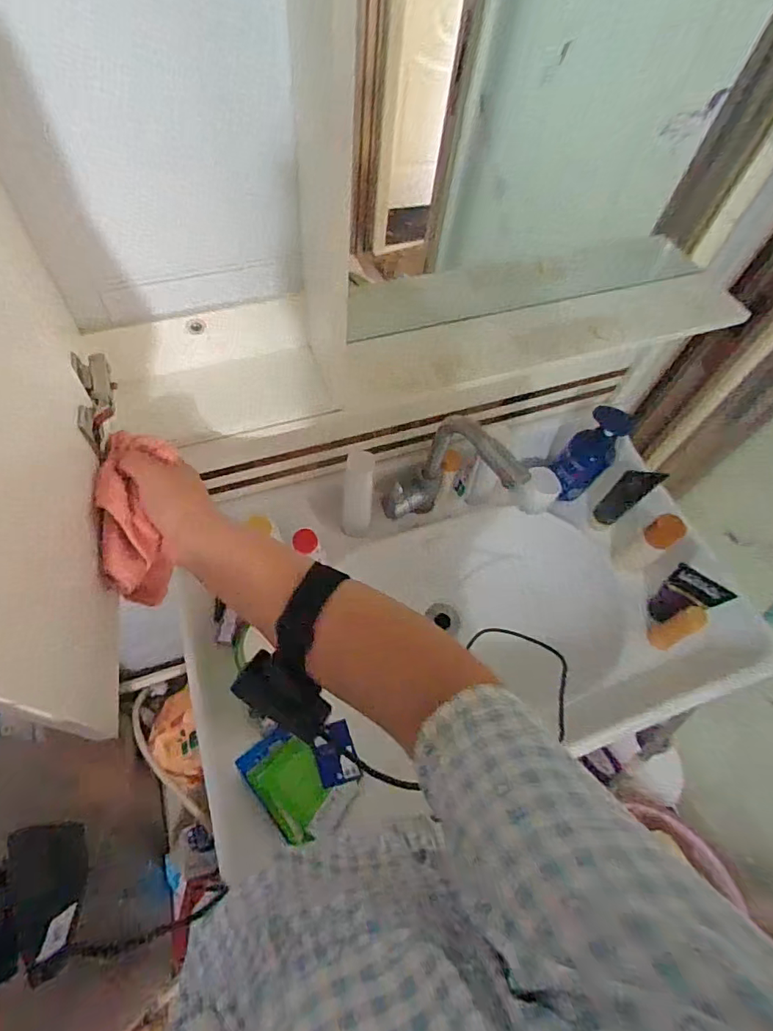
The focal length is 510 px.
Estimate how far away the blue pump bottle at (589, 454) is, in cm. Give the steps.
Endpoints: (629, 414), (557, 500)
True size ≈ 18.7 cm
Size in pixels = sqrt((629 - 557)^2 + (500 - 414)^2) = 112 px
Depth = focal length * true size / size in pixels = 510 * 18.7 / 112 = 85.2 cm
